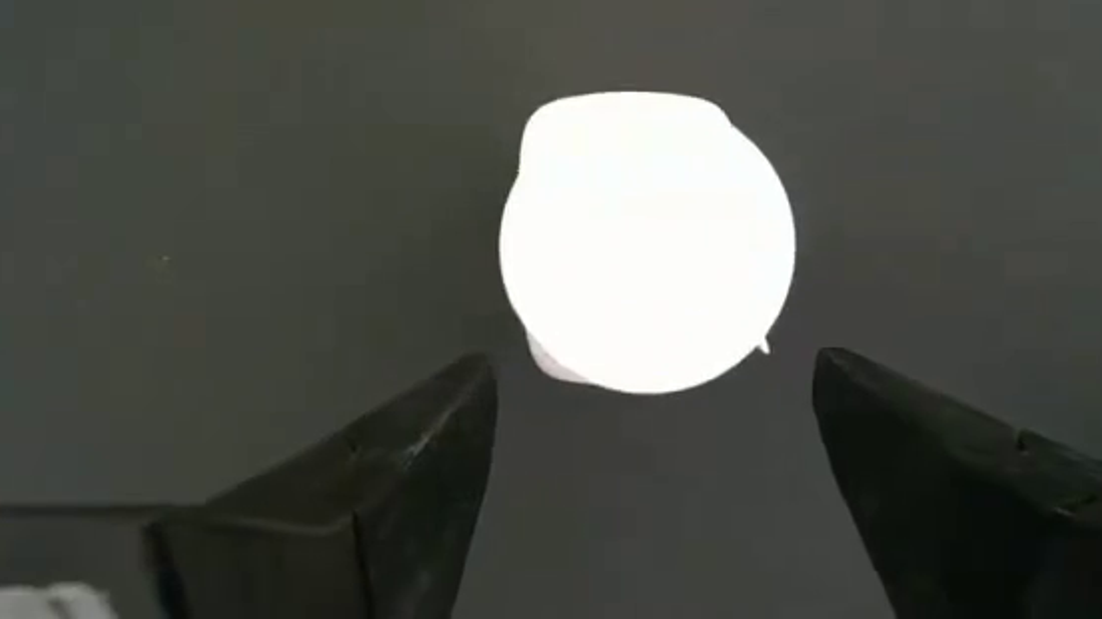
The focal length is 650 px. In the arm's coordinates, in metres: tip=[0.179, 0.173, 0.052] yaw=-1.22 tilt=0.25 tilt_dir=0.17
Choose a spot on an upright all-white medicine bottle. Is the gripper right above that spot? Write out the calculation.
Upright all-white medicine bottle: at (647, 242)
Spot straight below the gripper: (654, 372)
Offset right in the image: about -0.004 m
Offset up in the image: about 0.023 m
Image right, in the arm's axes = (cos(yaw), sin(yaw)) = (cos(-1.22), sin(-1.22)) = (0.344, -0.939)
Image up, in the arm's axes = (-sin(yaw), cos(yaw)) = (0.939, 0.344)
Move = offset right * image right + offset up * image up = -0.004 * (0.344, -0.939) + 0.023 * (0.939, 0.344) = (0.020, 0.012) m
New position = tip + move = (0.179, 0.173) + (0.020, 0.012) = (0.199, 0.185) m
Length of the move = sqrt(0.020^2 + 0.012^2) = 0.023 m
Lined up (within 0.02 m)? 0.023 >= 0.02, so no
